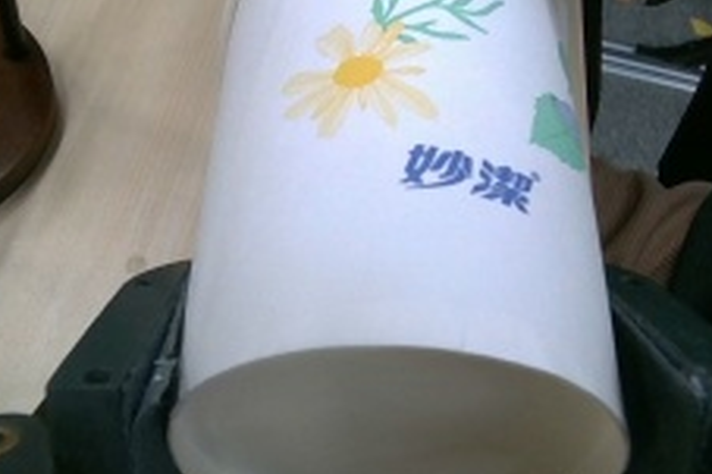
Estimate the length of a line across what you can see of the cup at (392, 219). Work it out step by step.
Real size ≈ 4.4 cm
Opposite edges: (202, 219), (594, 219)
Size in the image = 594 - 202 = 392 px
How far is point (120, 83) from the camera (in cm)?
24.6
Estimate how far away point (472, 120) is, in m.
0.07
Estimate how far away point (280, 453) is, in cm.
7.8
